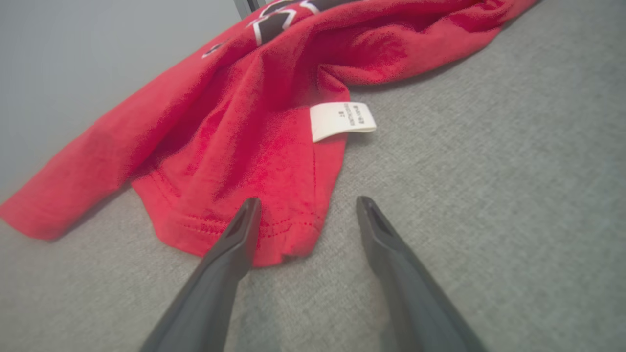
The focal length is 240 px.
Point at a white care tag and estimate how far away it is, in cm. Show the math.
Position in the image: (340, 116)
Opposite edges: (311, 124), (370, 113)
Size in pixels = sqrt((370 - 311)^2 + (124 - 113)^2) = 60 px
Actual size ≈ 3.0 cm
Distance from the camera = focal length * actual size / size in pixels = 240 * 3.0 / 60 = 12.0 cm
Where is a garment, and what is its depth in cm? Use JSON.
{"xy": [233, 121], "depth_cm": 11.1}
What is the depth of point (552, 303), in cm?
7.2
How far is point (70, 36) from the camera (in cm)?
38.1
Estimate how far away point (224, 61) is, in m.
0.12
